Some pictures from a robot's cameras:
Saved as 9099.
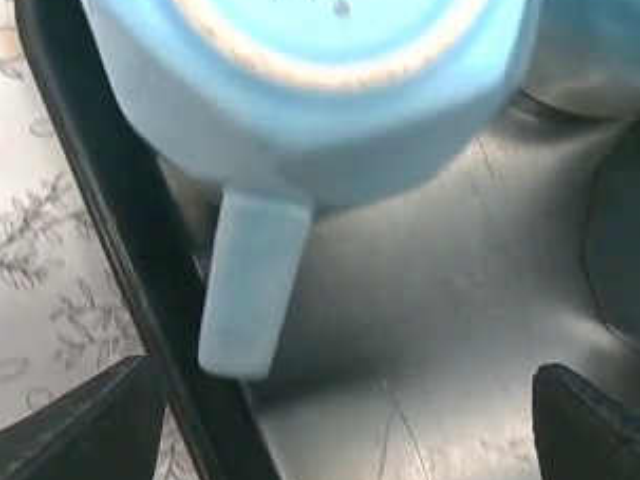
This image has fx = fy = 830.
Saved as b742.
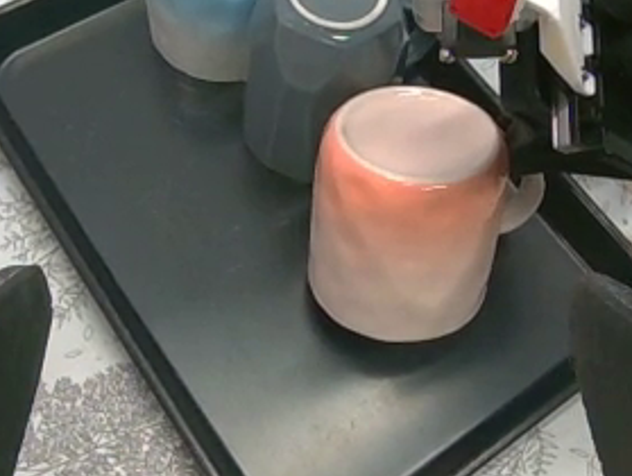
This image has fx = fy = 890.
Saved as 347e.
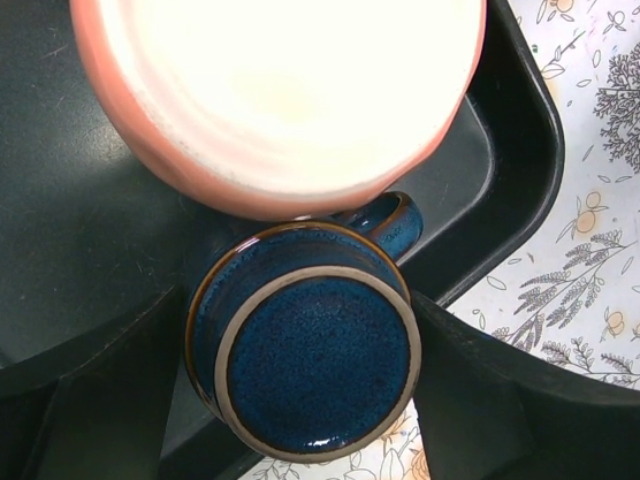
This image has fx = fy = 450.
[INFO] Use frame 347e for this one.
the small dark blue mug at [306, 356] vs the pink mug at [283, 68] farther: the small dark blue mug
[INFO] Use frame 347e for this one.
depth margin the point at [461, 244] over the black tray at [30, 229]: 4.2 centimetres
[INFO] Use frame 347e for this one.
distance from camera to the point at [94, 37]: 7.3 centimetres
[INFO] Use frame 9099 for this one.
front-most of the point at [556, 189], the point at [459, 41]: the point at [459, 41]
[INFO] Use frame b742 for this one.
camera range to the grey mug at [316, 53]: 39.3 centimetres
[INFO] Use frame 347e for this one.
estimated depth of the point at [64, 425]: 7.0 centimetres
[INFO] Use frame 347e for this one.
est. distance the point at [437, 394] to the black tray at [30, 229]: 14.2 centimetres
